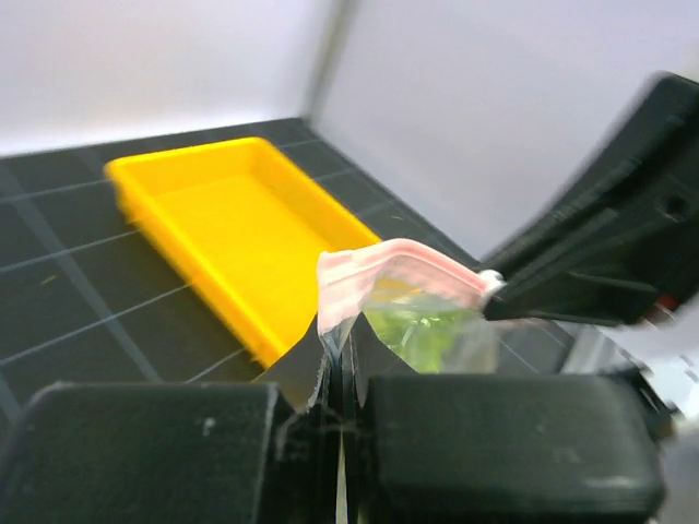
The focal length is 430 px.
the spot at pixel 255,306 depth value - 20.4 inches
the spot at pixel 446,284 vs the spot at pixel 233,35 farther - The spot at pixel 233,35
the spot at pixel 458,235 depth estimate - 32.3 inches
